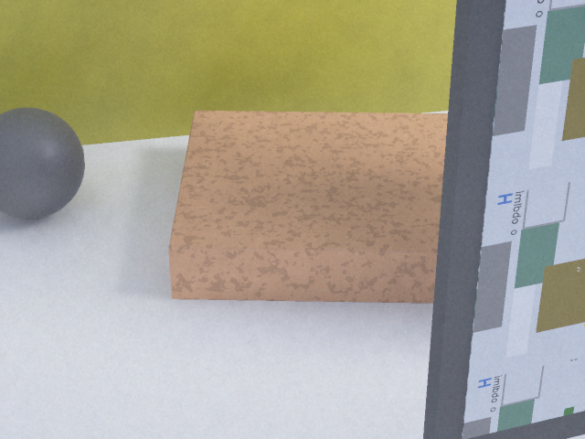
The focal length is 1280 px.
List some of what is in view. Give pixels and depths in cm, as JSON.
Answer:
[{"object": "box", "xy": [309, 207], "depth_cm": 61.2}]

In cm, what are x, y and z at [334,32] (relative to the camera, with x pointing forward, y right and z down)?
(71.0, 2.3, -10.4)

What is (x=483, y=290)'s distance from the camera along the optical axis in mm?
355

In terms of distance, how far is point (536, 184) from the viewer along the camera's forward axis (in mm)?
340

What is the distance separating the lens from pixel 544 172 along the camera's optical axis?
339 millimetres

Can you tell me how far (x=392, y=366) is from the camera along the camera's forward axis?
22.14 inches

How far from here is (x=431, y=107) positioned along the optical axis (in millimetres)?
750

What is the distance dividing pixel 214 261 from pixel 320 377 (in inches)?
3.00

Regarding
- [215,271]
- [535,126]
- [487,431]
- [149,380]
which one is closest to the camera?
[535,126]

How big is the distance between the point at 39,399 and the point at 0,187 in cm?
12.8

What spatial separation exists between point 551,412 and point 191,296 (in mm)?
245

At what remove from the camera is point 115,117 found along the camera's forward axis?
2.344 ft

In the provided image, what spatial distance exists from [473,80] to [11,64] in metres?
0.42

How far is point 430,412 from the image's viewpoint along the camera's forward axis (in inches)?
15.06

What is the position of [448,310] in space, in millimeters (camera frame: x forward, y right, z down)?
(356, 43, 25)

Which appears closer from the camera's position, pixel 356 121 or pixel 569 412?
pixel 569 412

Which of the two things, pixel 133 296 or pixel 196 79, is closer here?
pixel 133 296

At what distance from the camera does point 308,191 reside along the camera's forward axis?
2.046 feet
